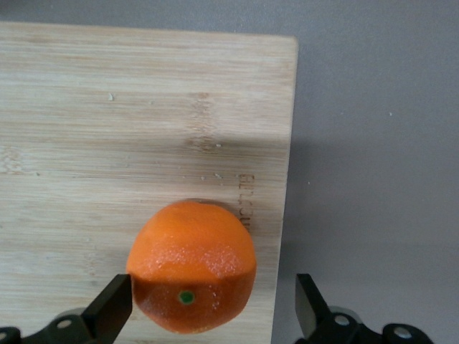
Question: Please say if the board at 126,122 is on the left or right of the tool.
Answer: left

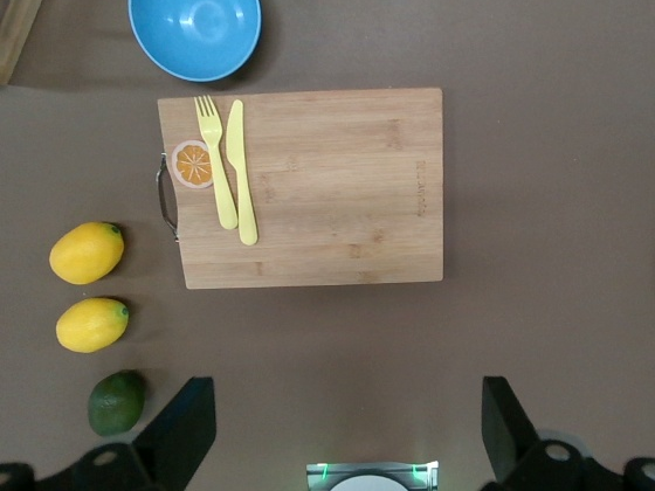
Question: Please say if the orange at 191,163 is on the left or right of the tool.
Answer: left

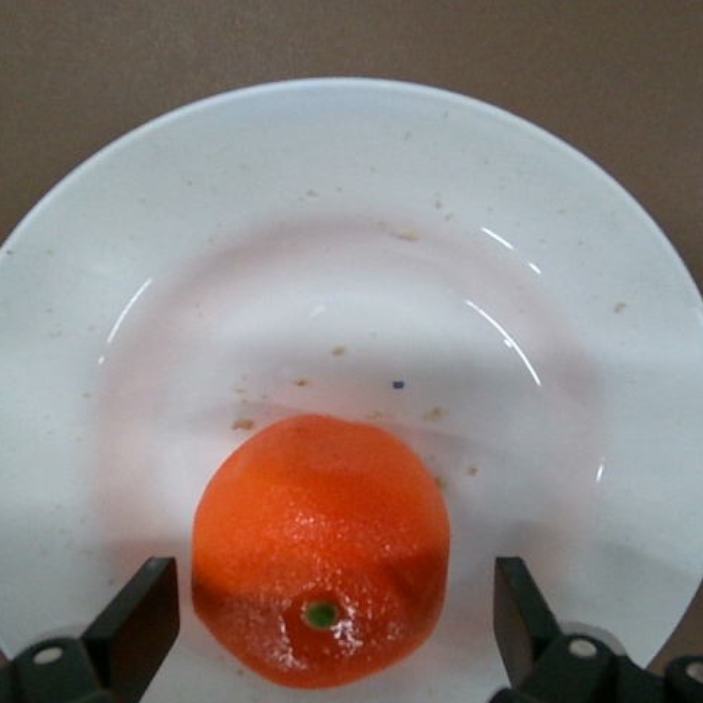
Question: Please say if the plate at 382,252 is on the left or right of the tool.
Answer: right

